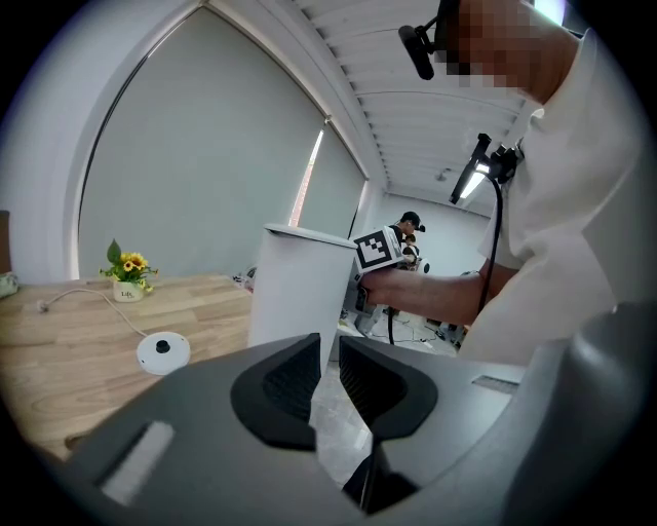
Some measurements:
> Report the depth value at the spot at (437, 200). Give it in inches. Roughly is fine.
It's about 109 inches away.
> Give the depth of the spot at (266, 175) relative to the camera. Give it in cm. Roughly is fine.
That's 103 centimetres.
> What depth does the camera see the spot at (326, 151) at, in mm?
Estimated at 1399 millimetres.
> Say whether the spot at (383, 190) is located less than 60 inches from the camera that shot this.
No.
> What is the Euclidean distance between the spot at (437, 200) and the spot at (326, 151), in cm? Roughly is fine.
About 269 centimetres, straight-line.
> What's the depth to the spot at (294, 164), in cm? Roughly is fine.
The spot at (294, 164) sits about 118 centimetres away.
